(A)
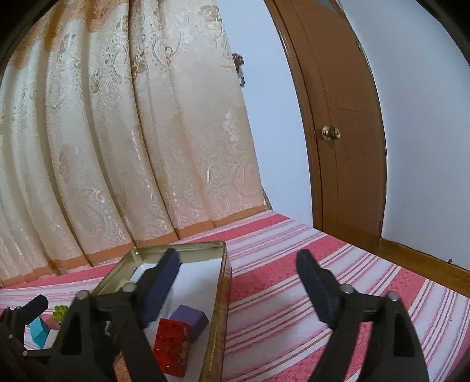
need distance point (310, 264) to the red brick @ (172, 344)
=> 15.2 cm
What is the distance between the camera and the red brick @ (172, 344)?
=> 12.8 cm
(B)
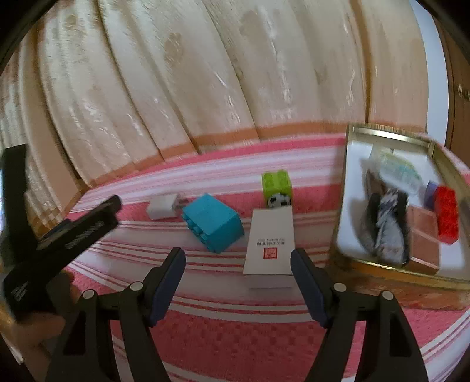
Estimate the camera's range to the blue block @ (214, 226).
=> 17.2 cm
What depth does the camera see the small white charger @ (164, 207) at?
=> 24.0 cm
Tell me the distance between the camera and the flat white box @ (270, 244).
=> 14.6 cm
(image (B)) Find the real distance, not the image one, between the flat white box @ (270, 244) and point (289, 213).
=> 4.0 cm
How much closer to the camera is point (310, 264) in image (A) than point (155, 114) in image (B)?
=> 24.7 cm
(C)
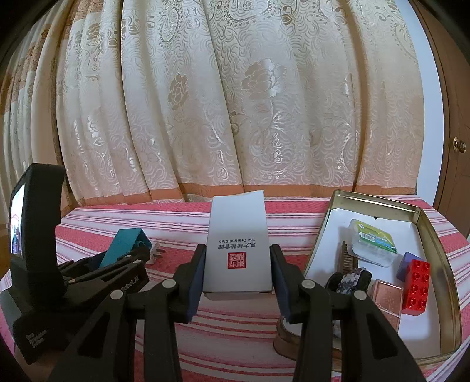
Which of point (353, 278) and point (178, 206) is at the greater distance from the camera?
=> Point (178, 206)
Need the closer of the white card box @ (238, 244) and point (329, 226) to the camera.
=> The white card box @ (238, 244)
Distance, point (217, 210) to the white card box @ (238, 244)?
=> 3.3 cm
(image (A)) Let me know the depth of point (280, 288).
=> 23.1 cm
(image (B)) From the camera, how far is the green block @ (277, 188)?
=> 18.6 cm
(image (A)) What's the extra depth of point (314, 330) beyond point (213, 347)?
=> 3.1 cm
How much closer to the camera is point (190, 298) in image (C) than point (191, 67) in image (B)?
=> 21.1 cm
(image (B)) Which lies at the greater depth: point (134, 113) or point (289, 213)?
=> Point (134, 113)
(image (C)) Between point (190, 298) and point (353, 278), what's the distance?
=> 14.1 cm
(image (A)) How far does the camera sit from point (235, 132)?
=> 40.9 cm
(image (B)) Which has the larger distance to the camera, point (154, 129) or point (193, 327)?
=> Point (154, 129)
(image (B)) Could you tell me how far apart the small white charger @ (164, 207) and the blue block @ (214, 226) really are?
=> 10.7 cm
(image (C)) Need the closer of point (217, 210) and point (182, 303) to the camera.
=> Point (182, 303)
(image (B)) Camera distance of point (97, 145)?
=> 39.6 cm
